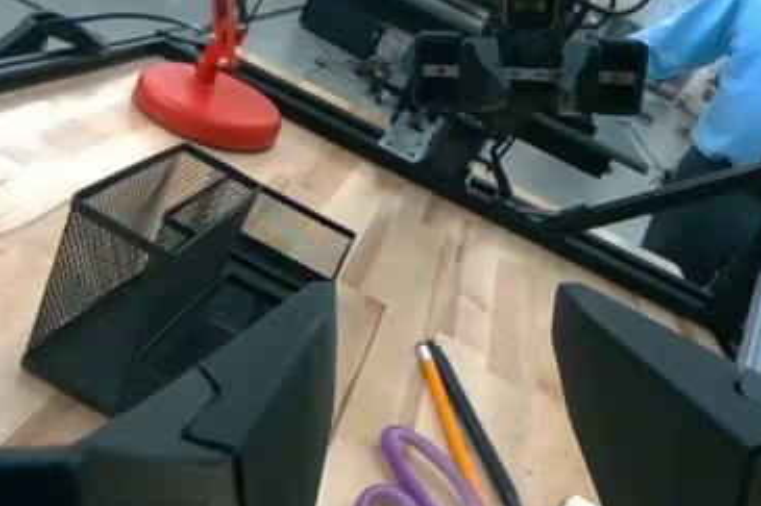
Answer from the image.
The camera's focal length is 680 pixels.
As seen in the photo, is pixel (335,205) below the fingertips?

No.

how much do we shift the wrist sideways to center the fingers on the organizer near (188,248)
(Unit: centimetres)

It comes to 11.5 centimetres left.

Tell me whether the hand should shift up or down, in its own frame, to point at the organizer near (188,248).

The gripper should go down.

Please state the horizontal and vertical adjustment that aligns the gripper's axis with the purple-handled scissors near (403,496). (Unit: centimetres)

You'd move 0.3 centimetres left and 21.1 centimetres down.

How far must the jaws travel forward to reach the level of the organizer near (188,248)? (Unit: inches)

Approximately 8.8 inches.

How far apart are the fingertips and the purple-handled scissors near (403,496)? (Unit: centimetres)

About 27.6 centimetres straight-line.

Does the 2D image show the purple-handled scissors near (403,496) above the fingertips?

No.

